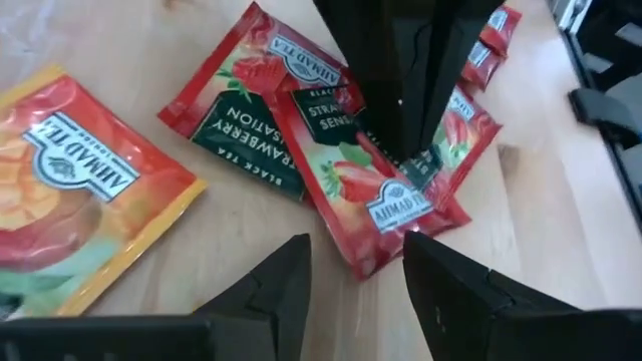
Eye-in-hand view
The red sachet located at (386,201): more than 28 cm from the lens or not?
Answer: no
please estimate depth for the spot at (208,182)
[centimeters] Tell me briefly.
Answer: Depth: 10.9 cm.
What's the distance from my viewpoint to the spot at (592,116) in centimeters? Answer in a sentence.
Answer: That's 20.0 cm.
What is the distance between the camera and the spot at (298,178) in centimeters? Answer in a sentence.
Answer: That's 11.6 cm.
